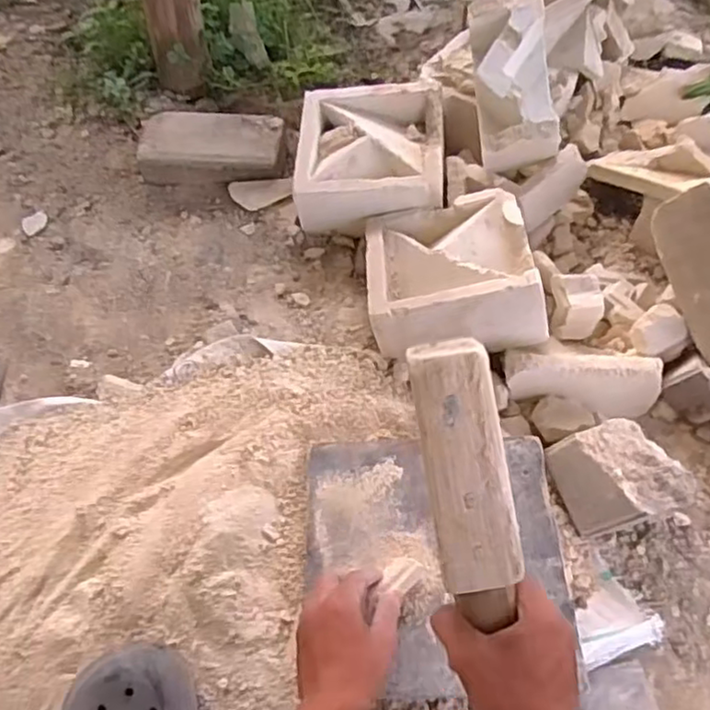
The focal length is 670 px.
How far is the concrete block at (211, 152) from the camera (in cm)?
103.2
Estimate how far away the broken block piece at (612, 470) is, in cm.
71.6
